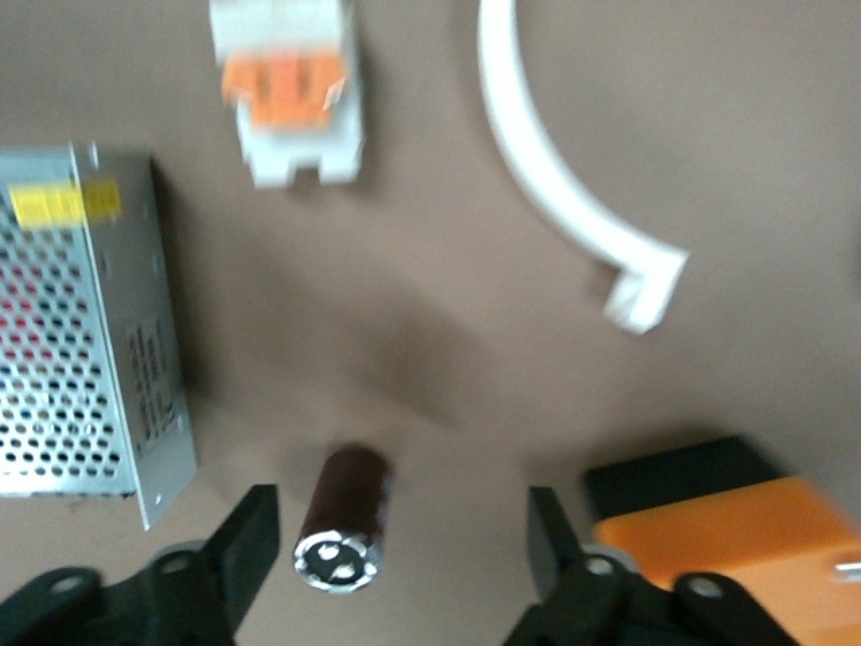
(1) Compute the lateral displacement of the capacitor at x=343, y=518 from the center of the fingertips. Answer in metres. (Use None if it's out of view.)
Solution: 0.019 m to the left
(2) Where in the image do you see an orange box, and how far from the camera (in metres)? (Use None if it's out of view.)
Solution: x=733, y=518, 0.173 m
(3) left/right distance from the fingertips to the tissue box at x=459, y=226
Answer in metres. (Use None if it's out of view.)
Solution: None
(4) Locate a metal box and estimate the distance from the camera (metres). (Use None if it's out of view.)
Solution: x=81, y=323, 0.157 m
